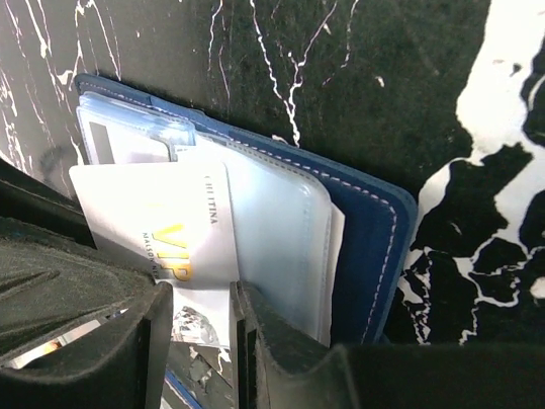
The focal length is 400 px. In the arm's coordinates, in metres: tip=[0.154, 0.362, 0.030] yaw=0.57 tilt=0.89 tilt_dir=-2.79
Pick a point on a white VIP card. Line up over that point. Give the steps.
White VIP card: at (169, 224)
Going straight down, the gripper lands at: (202, 286)
Gap right in the image ≈ -0.012 m
Gap up in the image ≈ 0.024 m
Image right, in the arm's axes = (cos(yaw), sin(yaw)) = (cos(0.57), sin(0.57)) = (0.842, 0.540)
Image up, in the arm's axes = (-sin(yaw), cos(yaw)) = (-0.540, 0.842)
Move = gap right × image right + gap up × image up = -0.012 × (0.842, 0.540) + 0.024 × (-0.540, 0.842) = (-0.023, 0.014) m
Goal = tip + move = (0.154, 0.362) + (-0.023, 0.014) = (0.131, 0.376) m
Length of the move = √((-0.023)² + 0.014²) = 0.027 m
Lined up to begin with (within 0.02 m)? 0.027 ≥ 0.02, so no
